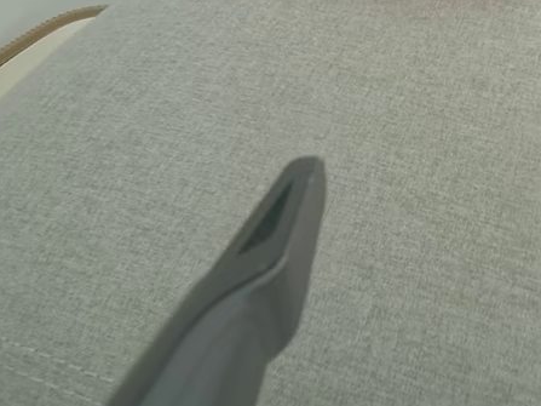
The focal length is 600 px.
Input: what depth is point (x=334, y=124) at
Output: 9.5 in.
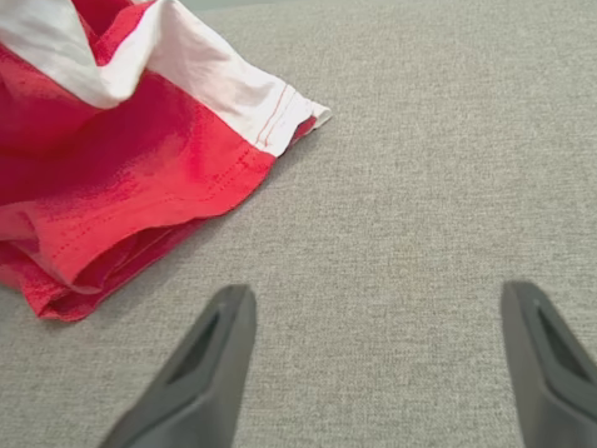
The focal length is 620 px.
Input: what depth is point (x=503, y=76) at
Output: 12.7 in.
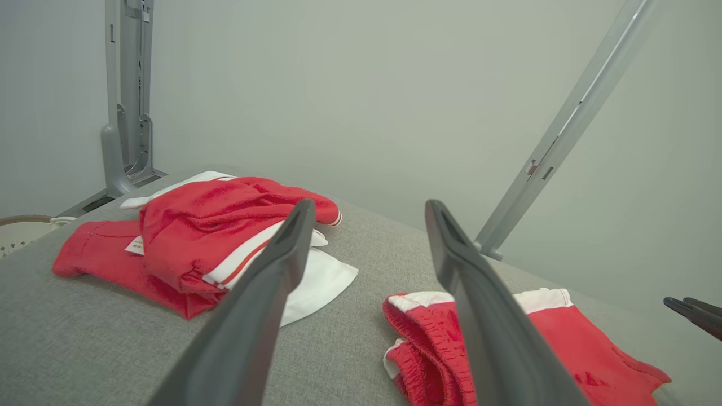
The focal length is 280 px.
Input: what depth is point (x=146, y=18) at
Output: 24.7 in.
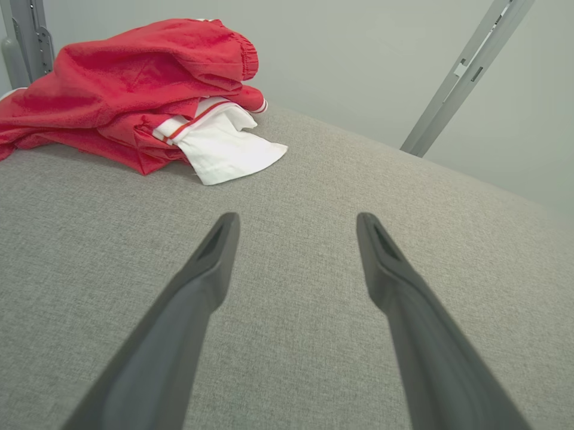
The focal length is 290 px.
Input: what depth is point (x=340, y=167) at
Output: 14.5 in.
